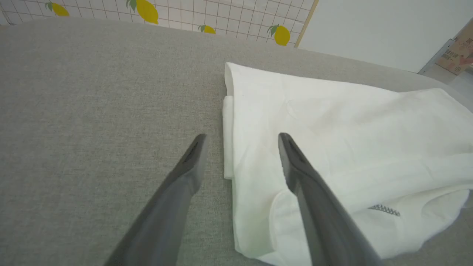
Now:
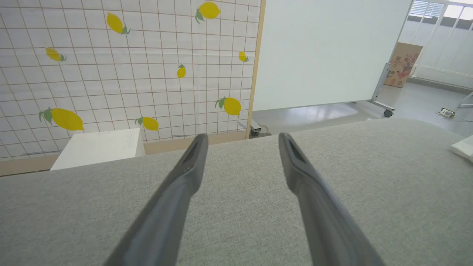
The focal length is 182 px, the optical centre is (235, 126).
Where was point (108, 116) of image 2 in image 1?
[178, 17]
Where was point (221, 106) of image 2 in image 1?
[272, 33]
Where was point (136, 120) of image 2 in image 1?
[199, 27]
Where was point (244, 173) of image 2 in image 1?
[297, 55]
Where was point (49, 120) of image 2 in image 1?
[133, 8]
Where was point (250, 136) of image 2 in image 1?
hidden
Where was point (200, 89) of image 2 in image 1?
[259, 10]
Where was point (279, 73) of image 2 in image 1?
[335, 16]
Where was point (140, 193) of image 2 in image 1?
[238, 46]
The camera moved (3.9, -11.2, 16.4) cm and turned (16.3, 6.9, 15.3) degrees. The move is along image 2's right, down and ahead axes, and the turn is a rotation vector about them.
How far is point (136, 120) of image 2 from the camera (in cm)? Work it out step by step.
Same point in image 1: (199, 27)
Lens distortion: small
Corrected for the turn = (199, 27) rotated by (-16.3, -6.9, -15.3) degrees = (163, 98)
Shift in x = 163 − 136 = 27 px
Pixels from centre = 163 − 235 = -72 px
Depth = (focal length × move right − pixels from centre × move ahead) / shift = (182 × 3.9 − (-72) × 16.4) / 27 = (709.8 − (-1180.8)) / 27 = 1890.6 / 27 = 70.0 cm
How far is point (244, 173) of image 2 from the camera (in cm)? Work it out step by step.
Same point in image 1: (297, 55)
Lens distortion: small
Corrected for the turn = (297, 55) rotated by (-16.3, -6.9, -15.3) degrees = (258, 101)
Shift in y = 101 − 173 = -72 px
Pixels from centre = 101 − 126 = -25 px
Depth = (focal length × move down − pixels from centre × move ahead) / shift = (182 × (-11.2) − (-25) × 16.4) / (-72) = (-2038.4 − (-410)) / (-72) = -1628.4 / (-72) = 22.6 cm
